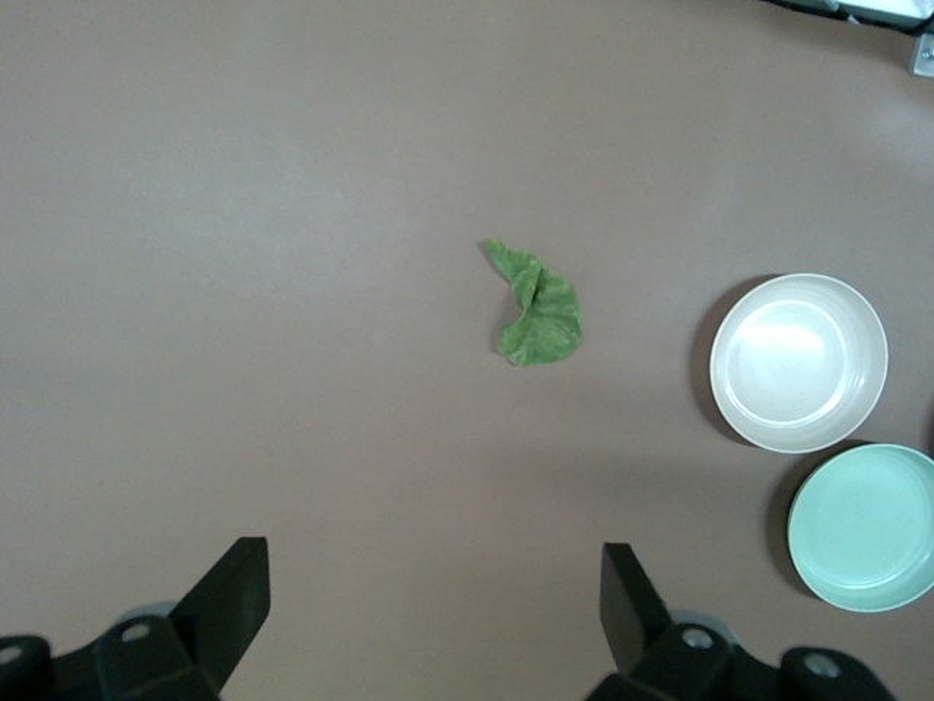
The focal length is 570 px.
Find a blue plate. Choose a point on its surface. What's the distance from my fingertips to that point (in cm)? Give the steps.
Where the fingertips would meet: pixel (436, 570), depth ≈ 16.4 cm
Blue plate: pixel (861, 525), depth ≈ 65.4 cm
Ahead = object depth - fingertip depth = 65.4 - 16.4 = 49.0 cm
Right of the fingertips ≈ 46.6 cm
Down from the fingertips ≈ 13.4 cm
Total distance = √(ahead² + right² + down²) = √(49.0² + 46.6² + 13.4²) = 68.9 cm
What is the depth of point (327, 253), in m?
0.608
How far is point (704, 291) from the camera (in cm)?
62.6
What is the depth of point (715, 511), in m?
0.653
